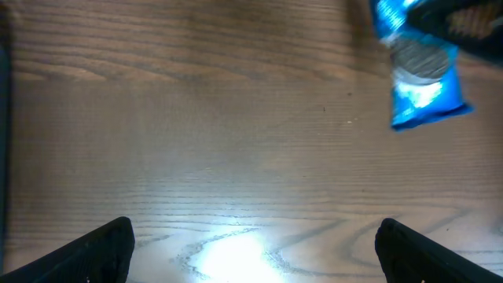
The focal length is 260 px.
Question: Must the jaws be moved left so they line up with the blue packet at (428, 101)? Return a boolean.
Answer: false

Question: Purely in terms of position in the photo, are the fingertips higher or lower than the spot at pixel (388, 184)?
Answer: lower

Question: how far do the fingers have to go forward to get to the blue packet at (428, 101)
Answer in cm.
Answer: approx. 15.4 cm

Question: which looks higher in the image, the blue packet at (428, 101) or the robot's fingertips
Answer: the blue packet at (428, 101)

